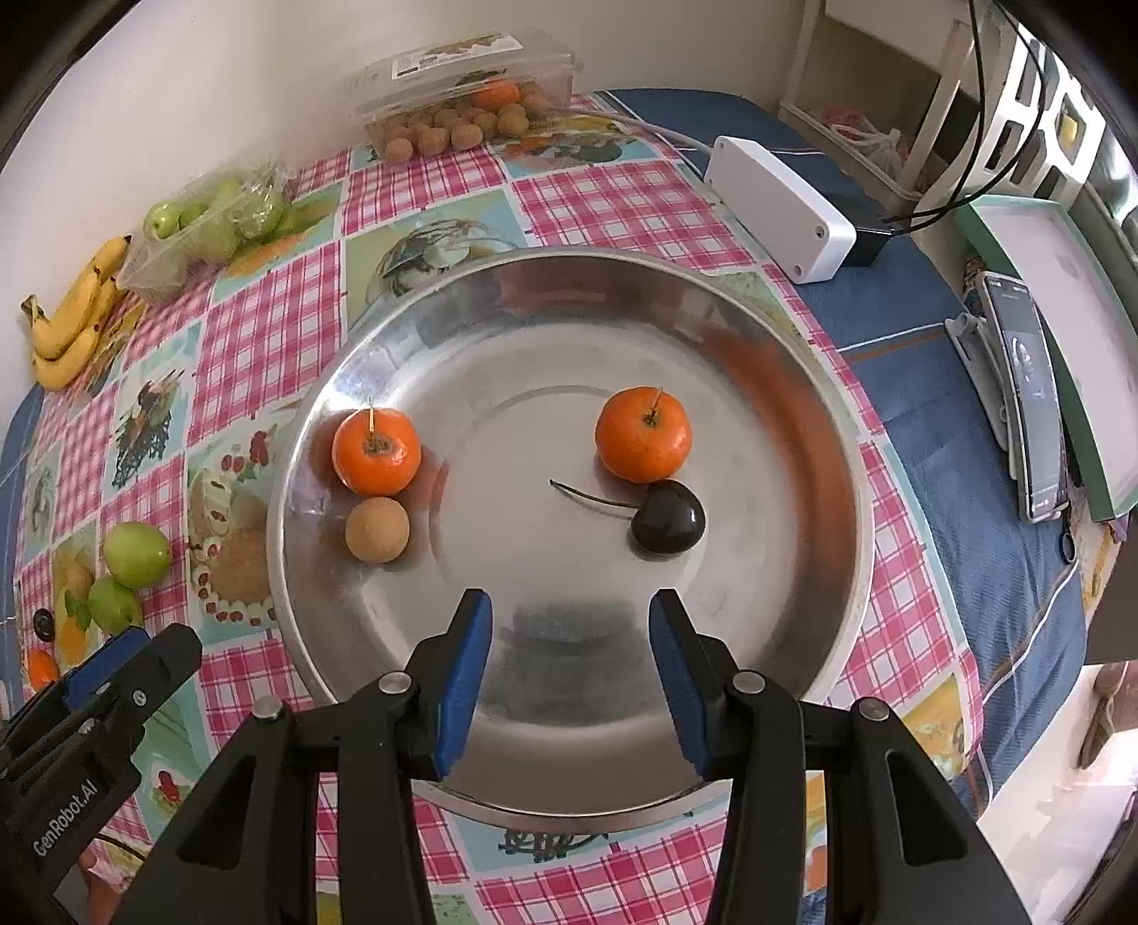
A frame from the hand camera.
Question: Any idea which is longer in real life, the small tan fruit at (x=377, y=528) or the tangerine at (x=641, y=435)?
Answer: the tangerine

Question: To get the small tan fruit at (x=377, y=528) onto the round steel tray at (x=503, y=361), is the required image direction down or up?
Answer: up

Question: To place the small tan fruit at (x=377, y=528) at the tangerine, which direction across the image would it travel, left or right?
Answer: right

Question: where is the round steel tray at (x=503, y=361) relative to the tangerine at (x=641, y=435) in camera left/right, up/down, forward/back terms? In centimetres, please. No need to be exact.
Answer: left: 6 centimeters, up: 4 centimeters and forward: 4 centimeters

